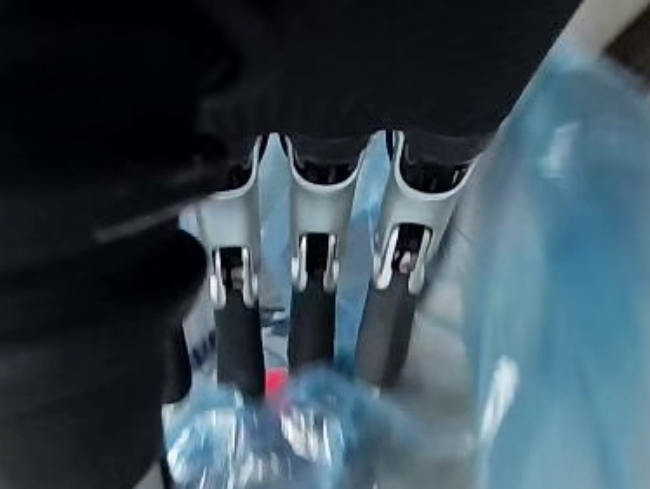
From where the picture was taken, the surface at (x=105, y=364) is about 62 mm away.
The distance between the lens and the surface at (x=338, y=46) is 80 mm.
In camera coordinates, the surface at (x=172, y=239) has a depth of 66 mm.
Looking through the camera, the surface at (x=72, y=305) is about 58 mm away.
